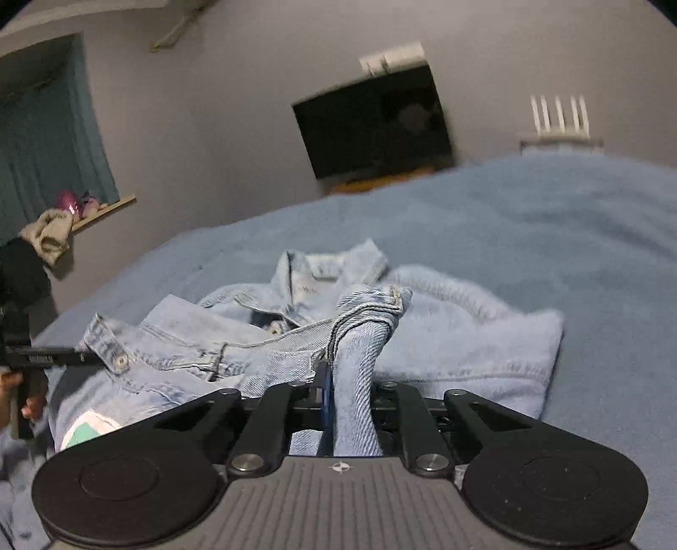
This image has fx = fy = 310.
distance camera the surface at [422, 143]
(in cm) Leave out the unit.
150.7
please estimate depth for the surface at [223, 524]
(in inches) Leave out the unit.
1.7
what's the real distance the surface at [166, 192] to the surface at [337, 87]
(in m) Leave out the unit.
1.571
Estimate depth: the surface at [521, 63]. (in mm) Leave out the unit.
1098
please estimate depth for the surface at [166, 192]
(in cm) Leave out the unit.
216.6
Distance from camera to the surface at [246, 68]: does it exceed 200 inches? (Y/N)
N
